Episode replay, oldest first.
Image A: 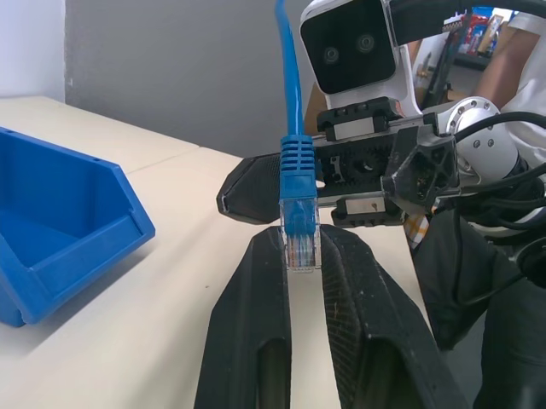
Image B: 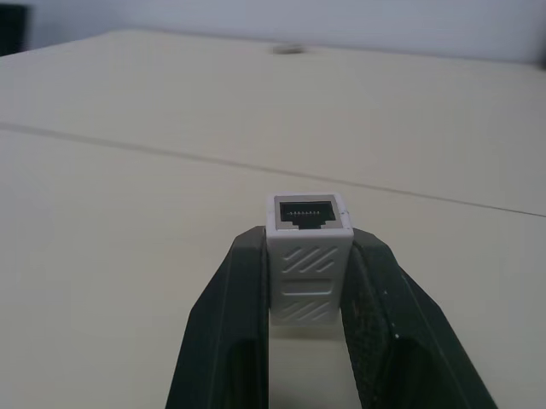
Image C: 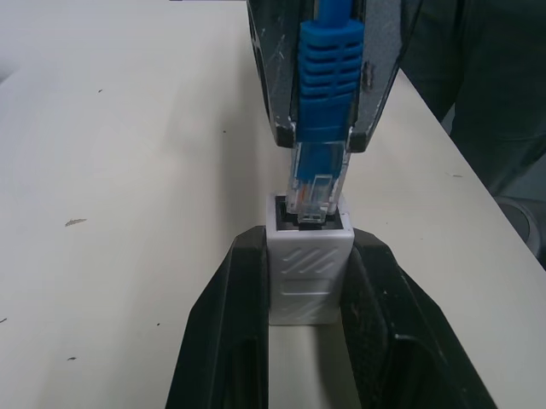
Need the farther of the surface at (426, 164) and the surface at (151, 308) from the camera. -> the surface at (426, 164)
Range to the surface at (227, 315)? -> 6.3 cm
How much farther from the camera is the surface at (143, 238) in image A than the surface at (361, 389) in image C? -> 19.8 cm
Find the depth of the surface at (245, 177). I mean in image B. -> 19.4 cm
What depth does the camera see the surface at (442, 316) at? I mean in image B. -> 6.1 cm
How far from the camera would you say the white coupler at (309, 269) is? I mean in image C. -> 8.1 cm
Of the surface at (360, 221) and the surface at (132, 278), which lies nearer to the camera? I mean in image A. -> the surface at (360, 221)
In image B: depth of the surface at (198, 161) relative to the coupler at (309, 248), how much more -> 13.0 cm
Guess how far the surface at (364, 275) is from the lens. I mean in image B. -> 7.0 cm
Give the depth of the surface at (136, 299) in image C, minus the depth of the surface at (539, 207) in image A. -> -14.4 cm
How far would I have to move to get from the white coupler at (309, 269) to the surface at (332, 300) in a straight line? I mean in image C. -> 1.2 cm
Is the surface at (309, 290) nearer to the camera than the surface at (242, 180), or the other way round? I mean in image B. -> the surface at (309, 290)
